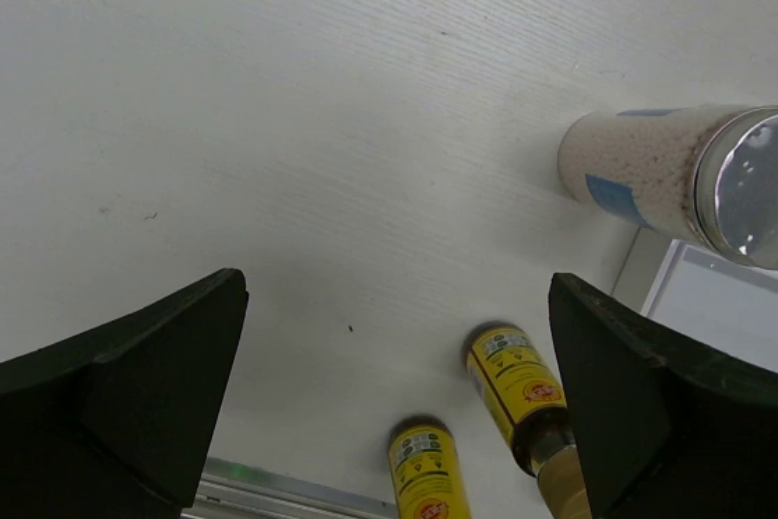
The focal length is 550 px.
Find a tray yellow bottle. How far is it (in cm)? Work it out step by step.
Pixel: (429, 490)
Opposite edges: (395, 492), (461, 481)
Size in pixels = √((461 − 395)² + (492 − 481)²) = 67 px
Physical size ≈ 3.6 cm
Depth = focal length × physical size / size in pixels = 550 × 3.6 / 67 = 29.6 cm
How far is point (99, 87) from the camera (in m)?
0.298
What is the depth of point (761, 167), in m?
0.185
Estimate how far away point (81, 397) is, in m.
0.079
